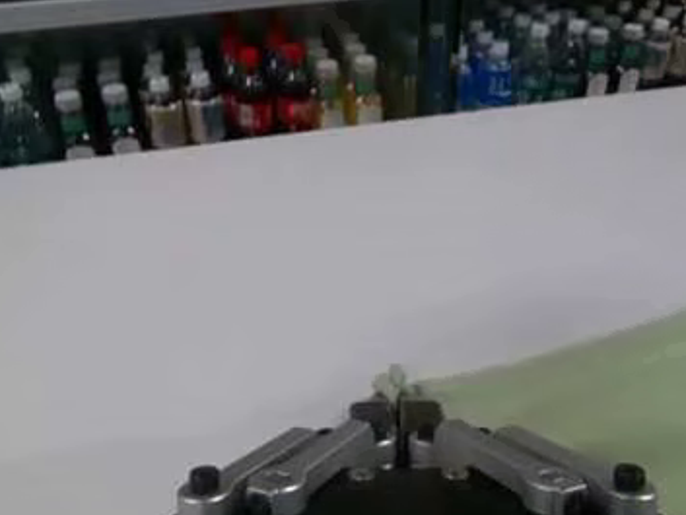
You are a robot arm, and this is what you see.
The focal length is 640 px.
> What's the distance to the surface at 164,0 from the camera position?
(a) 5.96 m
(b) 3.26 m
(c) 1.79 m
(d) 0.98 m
(d)
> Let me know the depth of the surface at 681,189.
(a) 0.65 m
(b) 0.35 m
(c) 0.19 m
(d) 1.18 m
(b)
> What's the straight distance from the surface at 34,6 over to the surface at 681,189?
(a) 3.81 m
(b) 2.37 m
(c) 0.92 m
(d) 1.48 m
(c)
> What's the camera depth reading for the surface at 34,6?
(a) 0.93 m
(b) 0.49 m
(a)
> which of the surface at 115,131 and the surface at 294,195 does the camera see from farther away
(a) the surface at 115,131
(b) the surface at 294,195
(a)
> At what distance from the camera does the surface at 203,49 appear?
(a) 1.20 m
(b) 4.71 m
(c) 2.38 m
(a)
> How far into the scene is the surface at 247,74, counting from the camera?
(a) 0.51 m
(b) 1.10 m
(b)
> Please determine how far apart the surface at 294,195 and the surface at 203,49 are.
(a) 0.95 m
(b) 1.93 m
(a)
